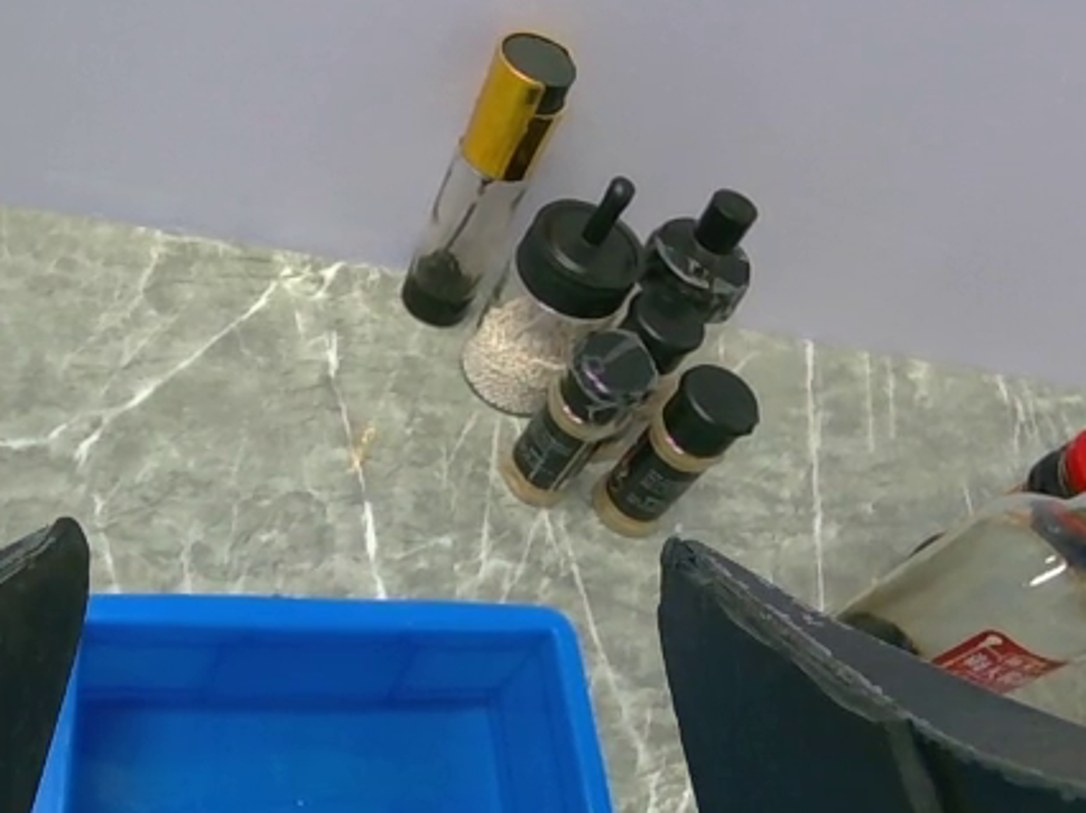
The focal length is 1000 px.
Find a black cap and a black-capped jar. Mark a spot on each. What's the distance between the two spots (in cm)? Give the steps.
Black cap: at (579, 251), depth: about 49.5 cm
Black-capped jar: at (709, 411), depth: about 46.4 cm
Difference across the image: about 9.7 cm
Depth difference = 49.5 - 46.4 = 3.1 cm
Distance = sqrt(difference across the image^2 + depth difference^2) = sqrt(9.7^2 + 3.1^2) = 10.2 cm
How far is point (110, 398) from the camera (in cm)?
50.1
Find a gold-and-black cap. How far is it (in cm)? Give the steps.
Position in the image: (534, 72)
Opposite edges: (489, 177), (545, 38)
Size in pixels = sqrt((545 - 489)^2 + (177 - 38)^2) = 150 px
True size: about 7.0 cm
Depth = focal length * true size / size in pixels = 1000 * 7.0 / 150 = 46.7 cm
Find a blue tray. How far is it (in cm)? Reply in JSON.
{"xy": [376, 760], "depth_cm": 43.0}
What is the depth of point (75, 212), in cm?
56.2
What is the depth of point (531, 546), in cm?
52.2
